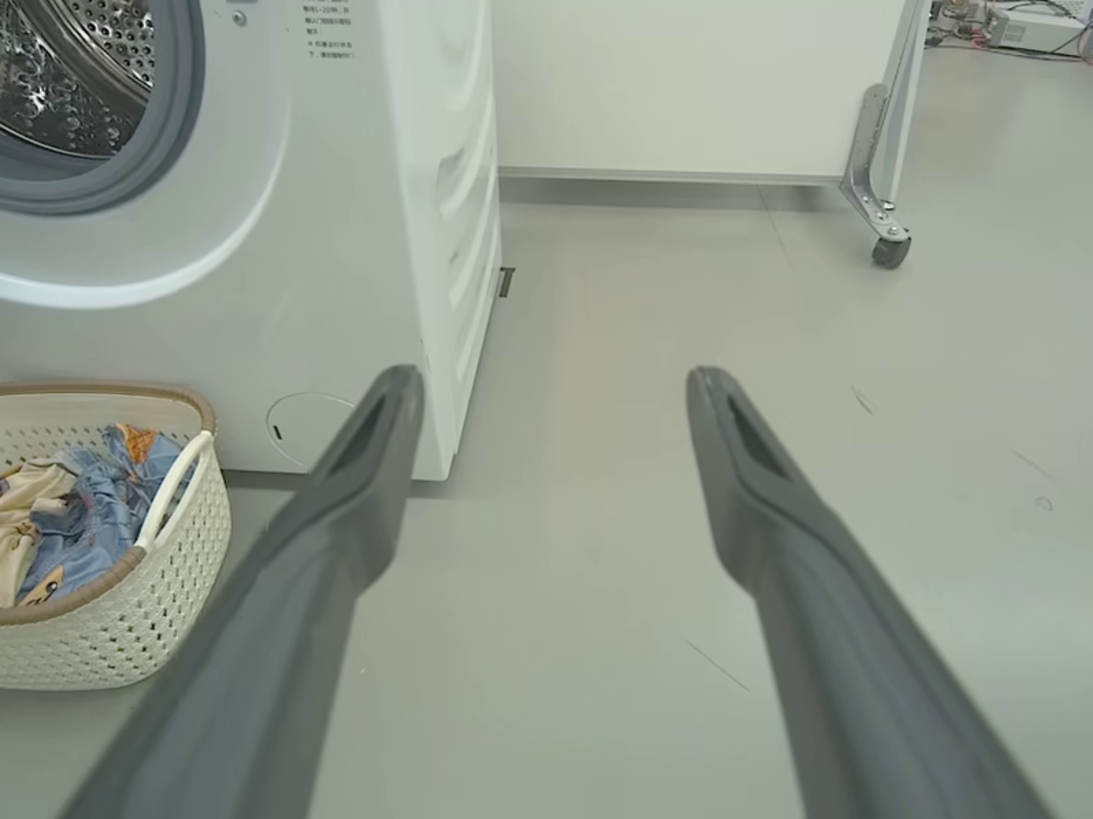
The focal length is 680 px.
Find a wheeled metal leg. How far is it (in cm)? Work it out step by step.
Location: (873, 207)
Endpoints: (860, 111), (884, 267)
Size in the image = √((884 - 860)² + (267 - 111)²) = 158 px
True size ≈ 25.2 cm
Distance = focal length · true size / size in the image = 680 · 25.2 / 158 = 108.5 cm
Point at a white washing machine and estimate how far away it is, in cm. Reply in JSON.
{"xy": [203, 166], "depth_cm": 48.7}
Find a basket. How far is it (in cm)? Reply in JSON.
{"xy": [93, 638], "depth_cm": 46.5}
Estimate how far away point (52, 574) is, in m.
0.51
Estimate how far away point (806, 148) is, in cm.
108.3
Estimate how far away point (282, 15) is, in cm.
41.0
